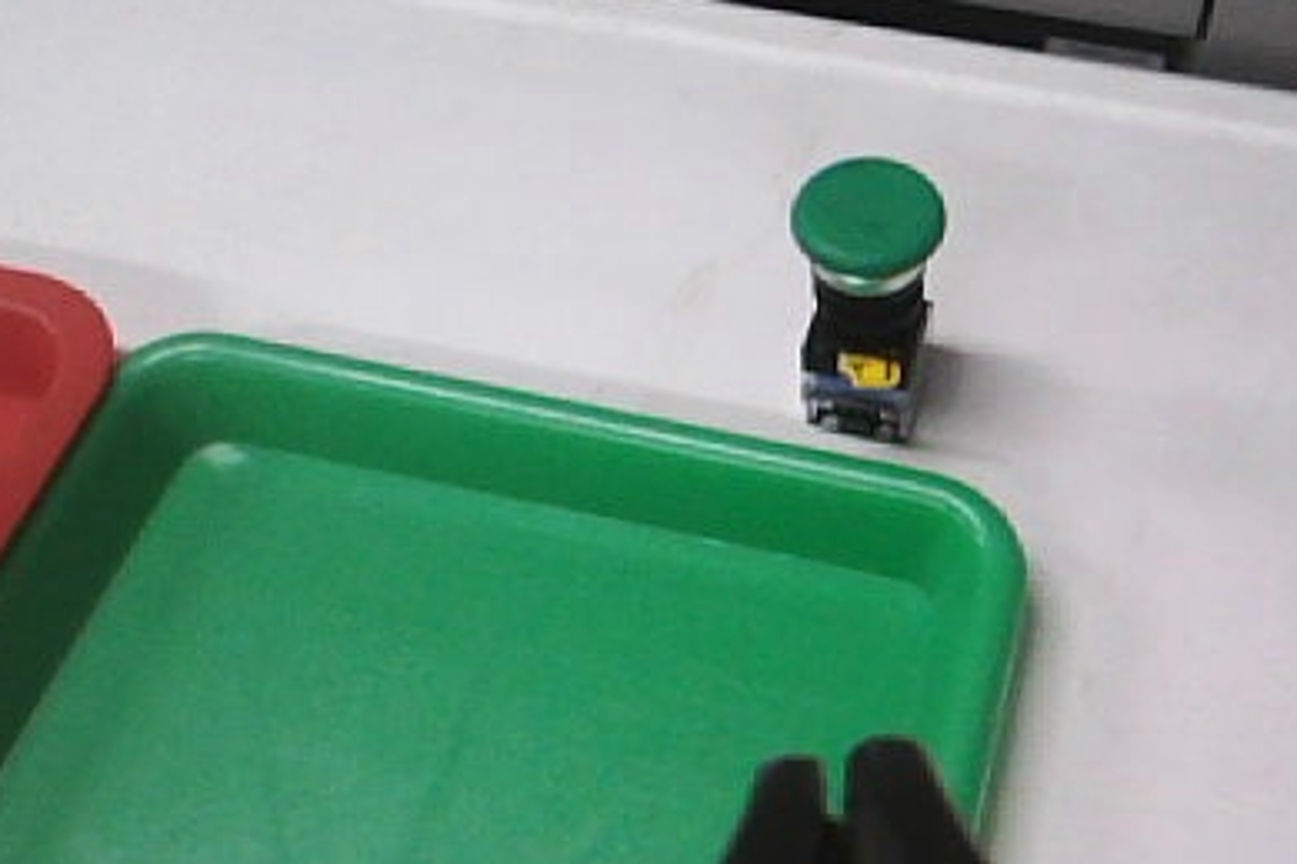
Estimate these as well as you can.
[request] Someone wants to drag the green button to the green tray @ (345, 732). Do they drag it right or left in the picture?
[reply] Left.
[request] is a 0.07 m opening between the fingers too small for the green button?
[reply] No.
[request] Does the green button need to move down or up in the image so that it reaches the green tray @ (345, 732)?
[reply] Down.
